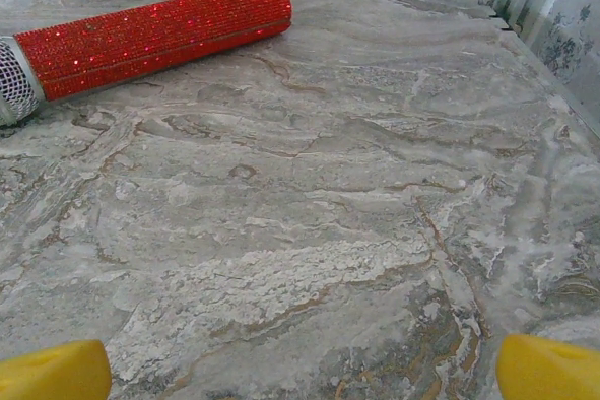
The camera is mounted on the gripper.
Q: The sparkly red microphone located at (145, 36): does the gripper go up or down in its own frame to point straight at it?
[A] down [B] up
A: B
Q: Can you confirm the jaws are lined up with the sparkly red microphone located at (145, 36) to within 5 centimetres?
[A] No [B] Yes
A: A
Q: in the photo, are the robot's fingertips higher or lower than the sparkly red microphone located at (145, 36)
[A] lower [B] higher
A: A
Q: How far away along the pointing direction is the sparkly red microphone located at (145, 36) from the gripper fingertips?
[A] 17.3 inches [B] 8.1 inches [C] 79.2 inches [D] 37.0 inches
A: B
